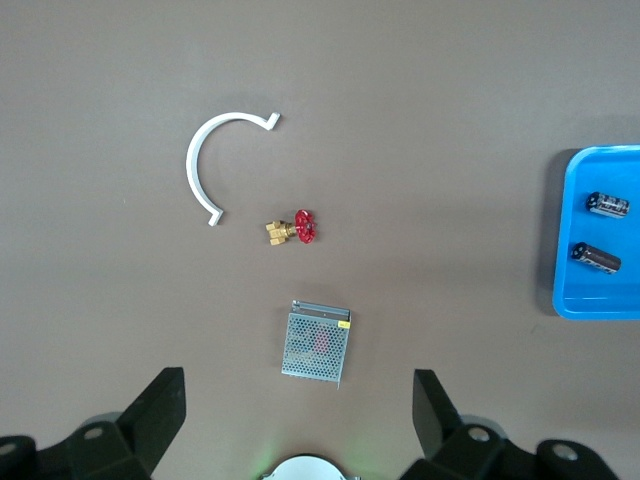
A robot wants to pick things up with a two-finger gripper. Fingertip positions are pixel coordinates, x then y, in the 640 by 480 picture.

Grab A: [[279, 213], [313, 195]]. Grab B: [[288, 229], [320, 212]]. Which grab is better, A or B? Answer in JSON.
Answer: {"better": "B", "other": "slips"}

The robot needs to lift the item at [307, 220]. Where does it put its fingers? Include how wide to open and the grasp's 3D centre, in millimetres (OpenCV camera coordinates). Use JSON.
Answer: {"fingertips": [[292, 228], [319, 219]], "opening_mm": 44, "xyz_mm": [-27, -31, 603]}

